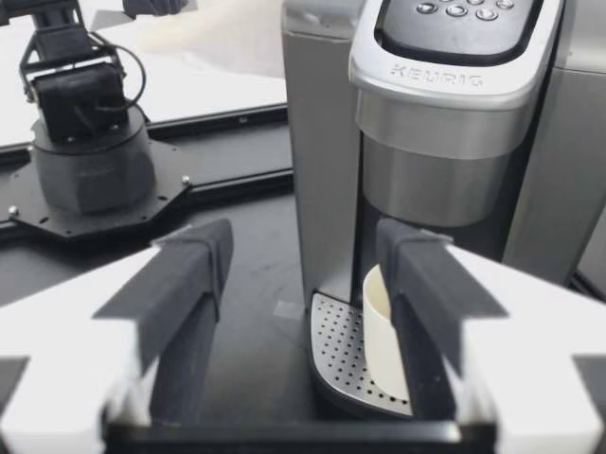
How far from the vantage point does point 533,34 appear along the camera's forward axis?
314mm

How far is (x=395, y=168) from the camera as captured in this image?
35.0 cm

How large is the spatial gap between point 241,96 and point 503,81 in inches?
26.29

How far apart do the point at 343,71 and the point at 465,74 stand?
0.381ft

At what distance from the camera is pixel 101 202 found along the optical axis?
25.38 inches

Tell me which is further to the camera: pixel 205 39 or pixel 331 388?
pixel 205 39

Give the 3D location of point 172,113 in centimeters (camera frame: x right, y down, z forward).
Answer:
(-18.6, -17.9, 87.8)

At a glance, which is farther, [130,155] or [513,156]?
[130,155]

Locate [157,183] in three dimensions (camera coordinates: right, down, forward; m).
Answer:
(-0.163, -0.059, 0.690)

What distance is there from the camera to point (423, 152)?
327 millimetres

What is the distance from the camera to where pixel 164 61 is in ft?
3.29

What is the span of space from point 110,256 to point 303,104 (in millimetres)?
304

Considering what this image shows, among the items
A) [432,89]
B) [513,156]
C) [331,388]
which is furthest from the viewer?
[331,388]

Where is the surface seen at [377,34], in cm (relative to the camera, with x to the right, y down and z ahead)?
(4.2, -10.9, 32.5)

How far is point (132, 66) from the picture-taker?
3.248 feet

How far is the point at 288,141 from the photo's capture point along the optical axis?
809mm

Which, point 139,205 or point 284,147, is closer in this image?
point 139,205

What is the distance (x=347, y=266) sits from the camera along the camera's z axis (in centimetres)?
51.3

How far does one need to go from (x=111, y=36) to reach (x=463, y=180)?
2.670 feet

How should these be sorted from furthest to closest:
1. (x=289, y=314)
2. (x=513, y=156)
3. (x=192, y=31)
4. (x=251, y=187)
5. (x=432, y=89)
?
(x=192, y=31) > (x=251, y=187) > (x=289, y=314) > (x=513, y=156) > (x=432, y=89)

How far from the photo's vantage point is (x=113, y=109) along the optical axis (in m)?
0.63

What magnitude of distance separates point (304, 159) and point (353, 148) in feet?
0.15
